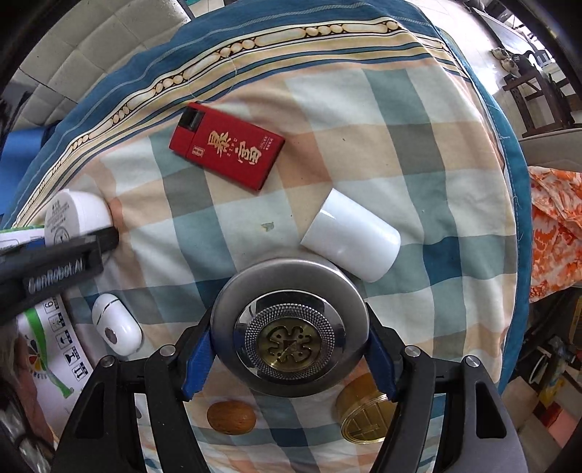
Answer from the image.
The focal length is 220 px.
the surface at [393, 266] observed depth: 4.8in
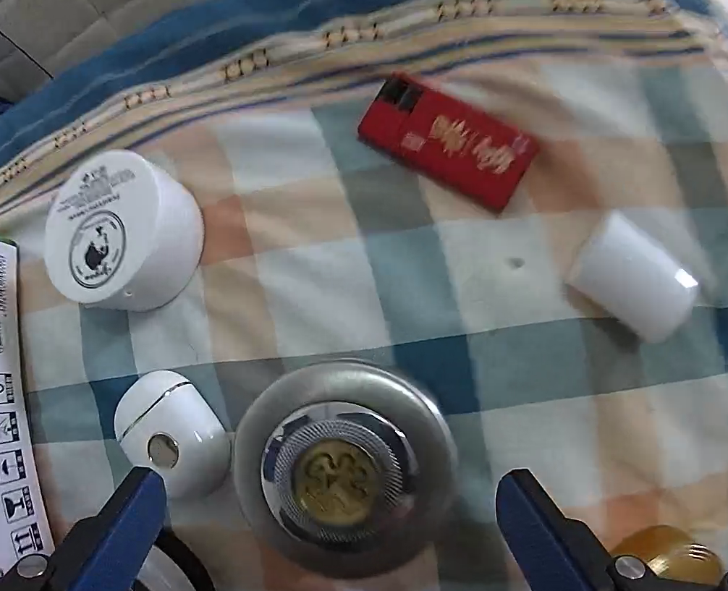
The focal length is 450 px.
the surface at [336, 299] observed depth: 6.7in
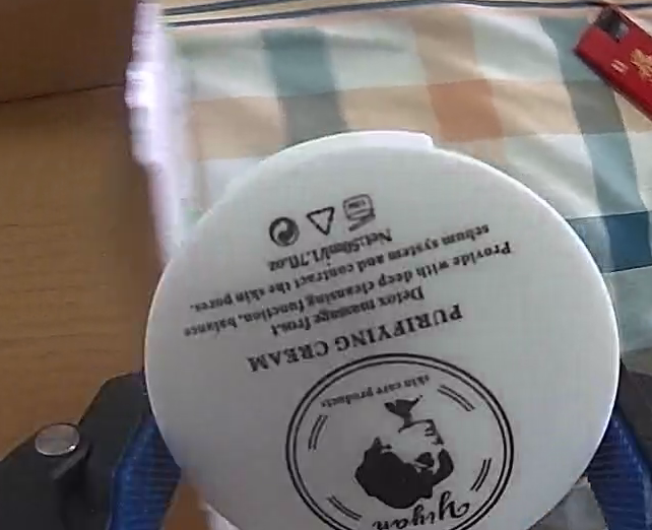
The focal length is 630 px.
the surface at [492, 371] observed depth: 3.3in
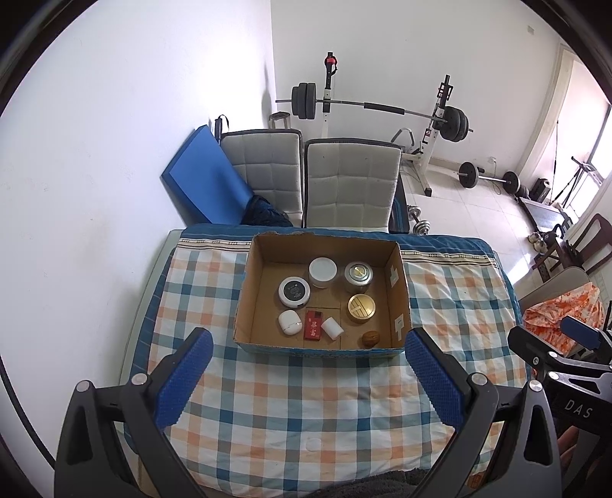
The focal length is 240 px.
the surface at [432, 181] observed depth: 80.7in
